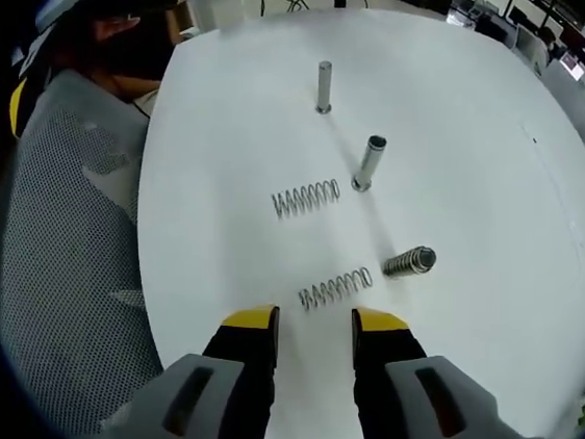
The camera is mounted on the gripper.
point 188,72 depth (from camera) (inches): 10.7
Distance (point 318,100, point 212,53) (inches): 9.6
spatial distance the smooth matt table located at 467,114 to point 401,203 (inches): 7.5
